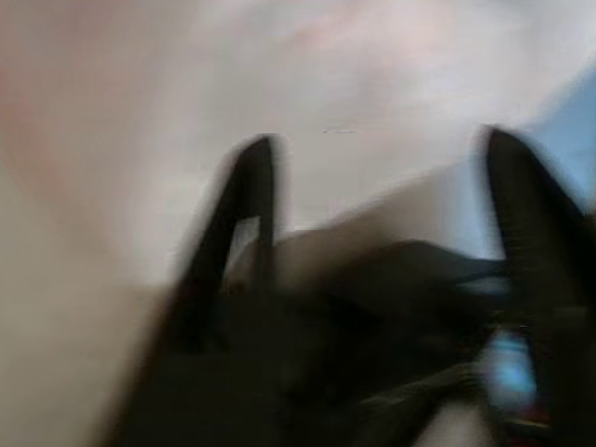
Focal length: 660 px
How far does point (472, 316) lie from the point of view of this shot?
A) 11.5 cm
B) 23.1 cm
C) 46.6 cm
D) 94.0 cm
C
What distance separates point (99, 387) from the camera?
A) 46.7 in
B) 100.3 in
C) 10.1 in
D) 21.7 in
D
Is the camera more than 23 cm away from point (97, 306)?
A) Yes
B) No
A
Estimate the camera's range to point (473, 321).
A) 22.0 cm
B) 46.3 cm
B
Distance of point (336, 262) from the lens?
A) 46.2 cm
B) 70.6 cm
B
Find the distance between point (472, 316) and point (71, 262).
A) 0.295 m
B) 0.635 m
A
